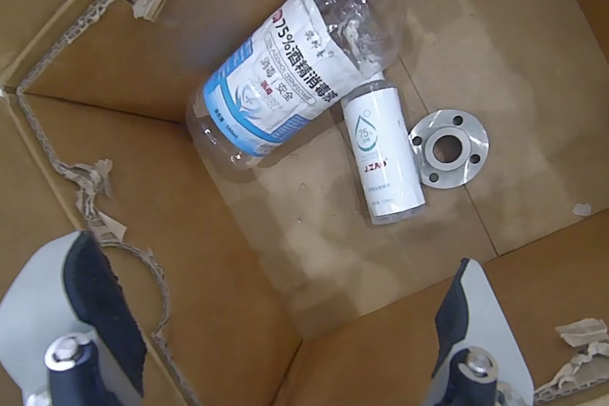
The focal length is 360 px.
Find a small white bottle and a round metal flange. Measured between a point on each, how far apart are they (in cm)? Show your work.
Small white bottle: at (385, 150), depth ≈ 23.9 cm
Round metal flange: at (450, 147), depth ≈ 25.5 cm
Gap across the image ≈ 5.3 cm
Depth gap = 25.5 - 23.9 = 1.6 cm
Straight-line distance = sqrt(gap across the image^2 + depth gap^2) = sqrt(5.3^2 + 1.6^2) = 5.5 cm
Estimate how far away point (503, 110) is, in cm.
24.6
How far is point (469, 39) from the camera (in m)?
0.243
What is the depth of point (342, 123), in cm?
27.9
